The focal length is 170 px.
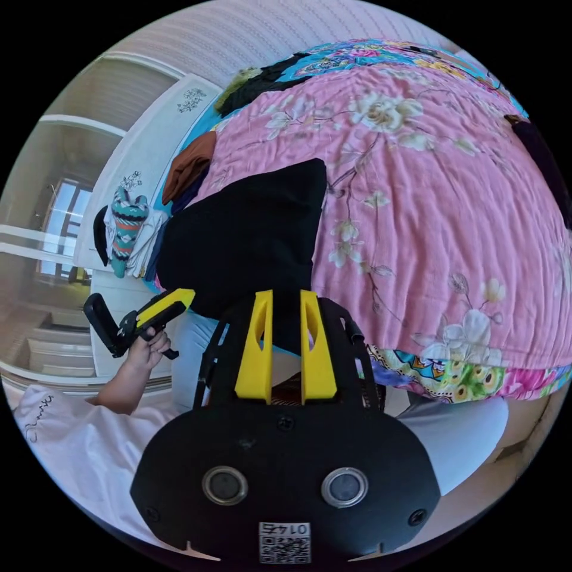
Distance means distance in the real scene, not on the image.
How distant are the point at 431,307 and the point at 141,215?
40.80 inches

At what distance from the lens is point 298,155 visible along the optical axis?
32.5cm

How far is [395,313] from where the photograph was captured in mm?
199

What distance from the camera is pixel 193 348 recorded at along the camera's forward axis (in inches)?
18.79

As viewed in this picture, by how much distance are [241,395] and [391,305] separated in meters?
0.22

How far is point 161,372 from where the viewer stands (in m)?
1.52

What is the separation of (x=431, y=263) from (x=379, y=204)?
0.405 ft

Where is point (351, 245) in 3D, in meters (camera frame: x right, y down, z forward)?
(0.105, -0.071, 0.242)

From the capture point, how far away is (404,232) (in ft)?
0.66

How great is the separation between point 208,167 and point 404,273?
78.2 cm

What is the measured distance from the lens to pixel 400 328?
197 millimetres

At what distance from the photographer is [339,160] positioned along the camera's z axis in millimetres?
266

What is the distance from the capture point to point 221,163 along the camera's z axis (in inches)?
19.83

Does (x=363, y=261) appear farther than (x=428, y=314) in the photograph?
Yes

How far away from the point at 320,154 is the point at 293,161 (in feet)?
0.23

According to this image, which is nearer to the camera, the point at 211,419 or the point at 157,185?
the point at 211,419

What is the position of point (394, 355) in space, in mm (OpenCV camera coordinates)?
(170, 98, 211)

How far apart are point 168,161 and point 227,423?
1.80 m

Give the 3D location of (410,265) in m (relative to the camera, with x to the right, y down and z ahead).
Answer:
(0.178, -0.035, 0.192)

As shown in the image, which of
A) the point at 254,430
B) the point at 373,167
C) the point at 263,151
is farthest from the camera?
the point at 263,151

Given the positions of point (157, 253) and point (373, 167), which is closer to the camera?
point (373, 167)

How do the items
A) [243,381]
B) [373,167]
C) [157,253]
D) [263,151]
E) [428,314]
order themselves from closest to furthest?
1. [243,381]
2. [428,314]
3. [373,167]
4. [263,151]
5. [157,253]

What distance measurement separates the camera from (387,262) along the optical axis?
0.686ft
